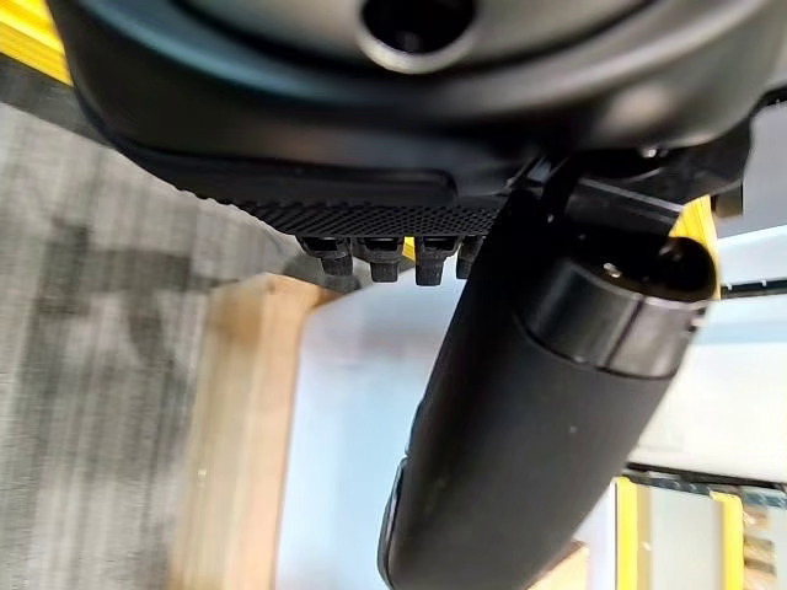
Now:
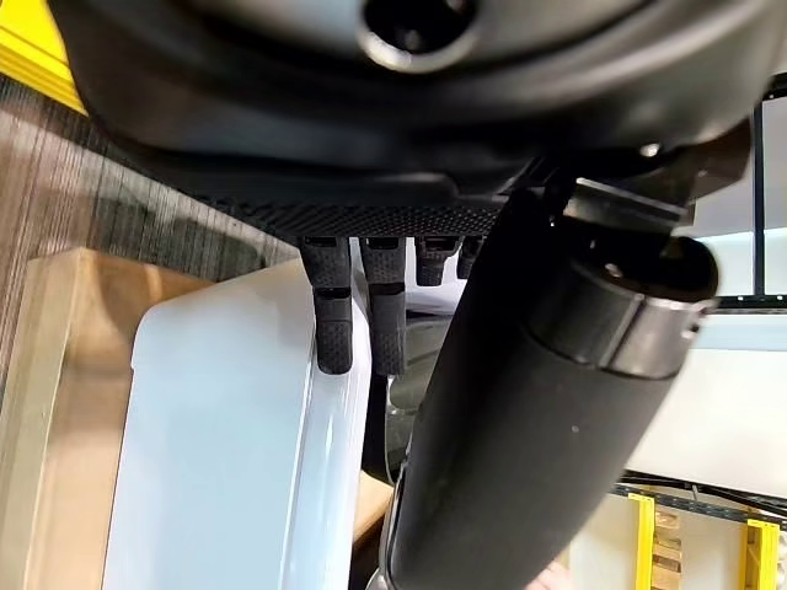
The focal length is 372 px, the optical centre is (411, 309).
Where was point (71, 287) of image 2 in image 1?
[245, 288]
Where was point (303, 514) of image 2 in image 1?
hidden
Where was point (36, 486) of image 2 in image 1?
[223, 431]
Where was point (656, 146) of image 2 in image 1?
on the gripper
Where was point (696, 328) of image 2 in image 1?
on the gripper
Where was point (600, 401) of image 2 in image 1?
on the gripper
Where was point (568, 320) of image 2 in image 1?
on the gripper
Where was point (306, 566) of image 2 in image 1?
hidden
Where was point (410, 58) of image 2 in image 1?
on the gripper
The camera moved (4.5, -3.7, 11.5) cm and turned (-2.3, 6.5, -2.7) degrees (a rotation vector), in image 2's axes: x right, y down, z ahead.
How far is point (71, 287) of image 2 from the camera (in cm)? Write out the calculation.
Same point in image 1: (245, 288)
Lens distortion: small
Corrected for the turn = (245, 288) rotated by (2.3, -6.5, 2.7) degrees = (192, 262)
Parallax in x = 192 − 71 = 121 px
Pixels from centre = 192 − 411 = -219 px
Depth = (focal length × move right − pixels from centre × move ahead) ÷ parallax = (372 × 4.5 − (-219) × 11.5) ÷ 121 = (1674 − (-2518.5)) ÷ 121 = 4192.5 ÷ 121 = 34.6 cm
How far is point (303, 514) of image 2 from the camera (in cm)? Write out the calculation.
Same point in image 1: hidden, so can't triangulate
Depth by eye ≈ 18.4 cm
